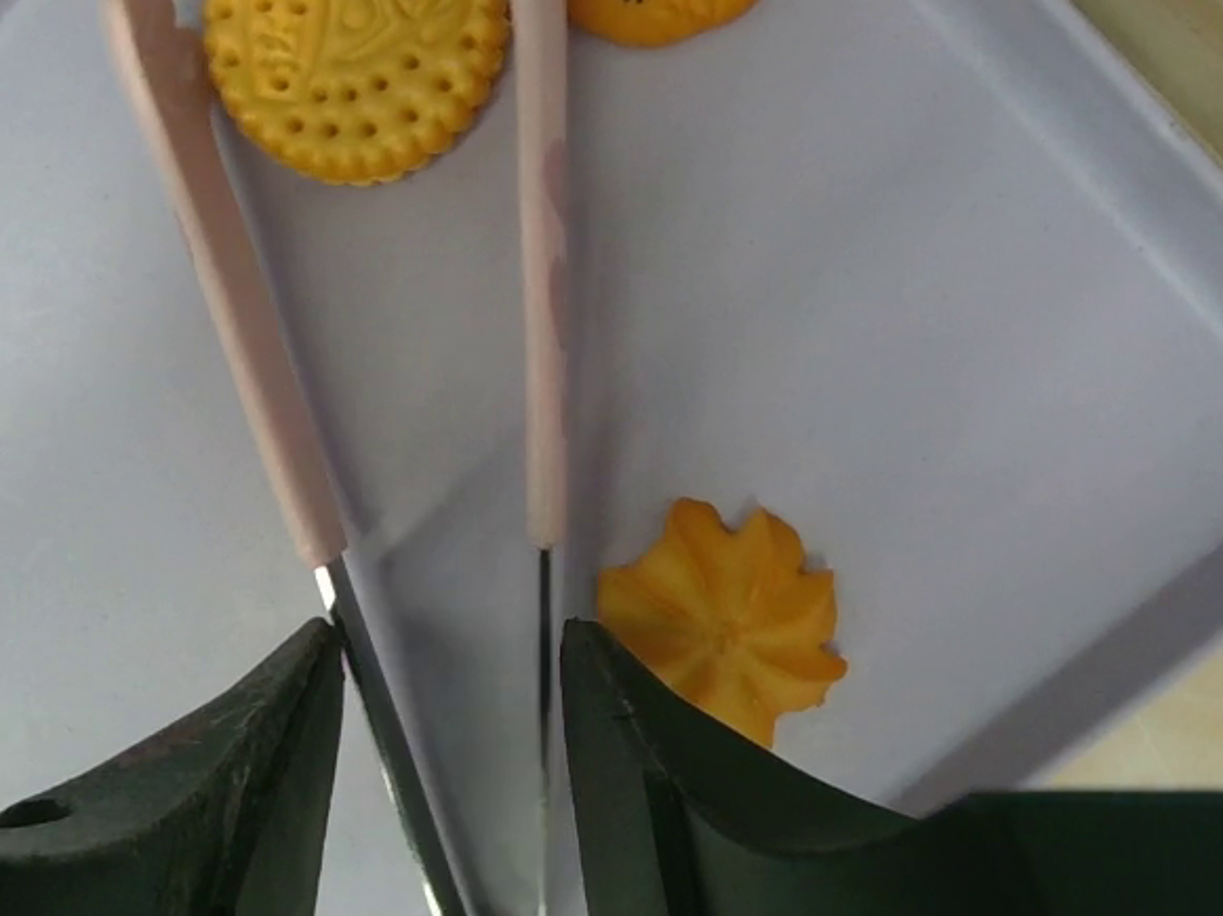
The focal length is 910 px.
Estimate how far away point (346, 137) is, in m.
0.144
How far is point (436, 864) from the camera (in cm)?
17.2
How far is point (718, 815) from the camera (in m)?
0.071
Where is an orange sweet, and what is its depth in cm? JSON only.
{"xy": [718, 611], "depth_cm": 14.9}
